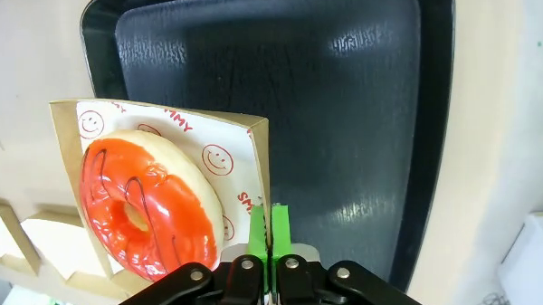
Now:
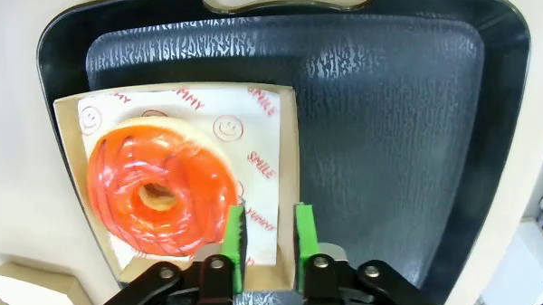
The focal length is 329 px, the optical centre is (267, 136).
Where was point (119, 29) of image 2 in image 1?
[138, 6]
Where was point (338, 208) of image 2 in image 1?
[310, 145]
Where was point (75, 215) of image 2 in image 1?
hidden
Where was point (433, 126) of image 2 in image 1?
[384, 73]
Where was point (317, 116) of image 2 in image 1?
[283, 65]
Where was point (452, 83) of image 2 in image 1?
[395, 36]
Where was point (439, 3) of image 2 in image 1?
out of view
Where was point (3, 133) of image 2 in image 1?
[49, 91]
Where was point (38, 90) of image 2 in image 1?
[79, 54]
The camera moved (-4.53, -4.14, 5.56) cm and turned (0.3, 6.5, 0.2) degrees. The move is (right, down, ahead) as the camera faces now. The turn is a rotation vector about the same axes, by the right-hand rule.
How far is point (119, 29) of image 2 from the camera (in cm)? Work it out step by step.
In image 1: (138, 6)
Lens distortion: too large to triangulate
Depth ≈ 16.6 cm
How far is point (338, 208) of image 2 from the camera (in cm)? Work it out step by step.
In image 1: (310, 145)
Lens distortion: small
With the camera's turn undone = (310, 145) rotated by (-0.3, -6.5, -0.2) degrees = (272, 147)
Shift in x = 272 − 338 = -66 px
Pixels from centre = 272 − 267 = 5 px
Depth = (focal length × move right − pixels from centre × move ahead) ÷ shift = (329 × (-4.53) − 5 × 5.56) ÷ (-66) = (-1490.37 − 27.8) ÷ (-66) = -1518.17 ÷ (-66) = 23.0 cm
